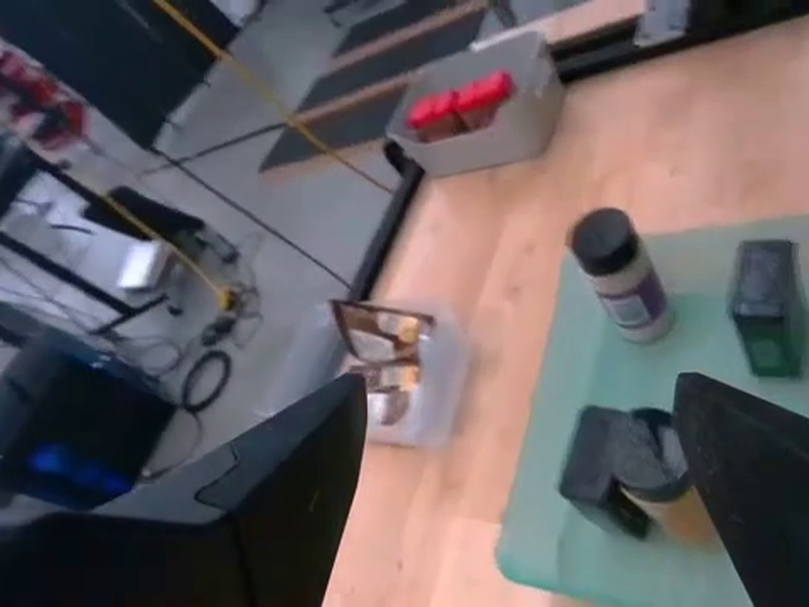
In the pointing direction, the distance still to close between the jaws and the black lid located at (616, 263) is 255 millimetres.
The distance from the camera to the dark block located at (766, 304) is 314 millimetres.
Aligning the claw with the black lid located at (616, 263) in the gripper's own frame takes 88 millimetres right and 41 millimetres down.
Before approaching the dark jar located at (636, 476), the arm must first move 76 millimetres right and 120 millimetres down.
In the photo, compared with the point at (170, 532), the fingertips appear higher.
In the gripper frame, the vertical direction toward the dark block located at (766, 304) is down.
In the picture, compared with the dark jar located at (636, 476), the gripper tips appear higher.
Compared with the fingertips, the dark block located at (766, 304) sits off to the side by 162 millimetres right.
